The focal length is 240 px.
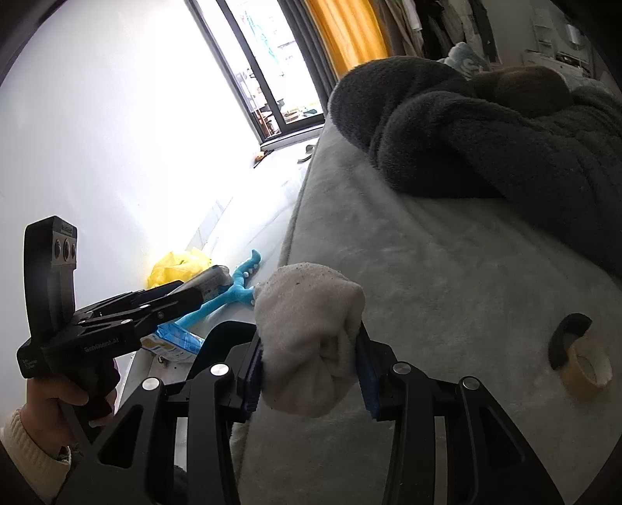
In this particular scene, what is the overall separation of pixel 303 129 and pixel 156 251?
1.68 metres

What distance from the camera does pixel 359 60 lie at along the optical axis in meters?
1.22

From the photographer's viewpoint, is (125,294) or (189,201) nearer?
(125,294)

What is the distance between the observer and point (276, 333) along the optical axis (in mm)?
88

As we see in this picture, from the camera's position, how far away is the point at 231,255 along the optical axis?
3.697 ft

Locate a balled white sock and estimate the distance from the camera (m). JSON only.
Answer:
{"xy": [311, 334], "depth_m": 0.086}

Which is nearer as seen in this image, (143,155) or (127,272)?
(127,272)

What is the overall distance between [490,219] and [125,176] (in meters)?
1.27

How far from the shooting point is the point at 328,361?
9.1 cm

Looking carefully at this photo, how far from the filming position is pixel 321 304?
0.302 ft

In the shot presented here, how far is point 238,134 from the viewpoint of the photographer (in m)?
1.76

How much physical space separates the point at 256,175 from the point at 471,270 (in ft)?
5.92

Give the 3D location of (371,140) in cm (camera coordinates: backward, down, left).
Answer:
(-30.0, -17.3, -8.5)

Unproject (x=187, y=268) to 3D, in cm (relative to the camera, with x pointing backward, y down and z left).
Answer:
(-91.2, 2.5, 51.7)

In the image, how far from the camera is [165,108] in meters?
1.01

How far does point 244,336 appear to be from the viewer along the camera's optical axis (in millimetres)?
436

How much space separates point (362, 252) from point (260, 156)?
80.71 inches

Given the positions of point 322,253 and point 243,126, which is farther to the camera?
point 243,126

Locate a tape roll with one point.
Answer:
(586, 362)
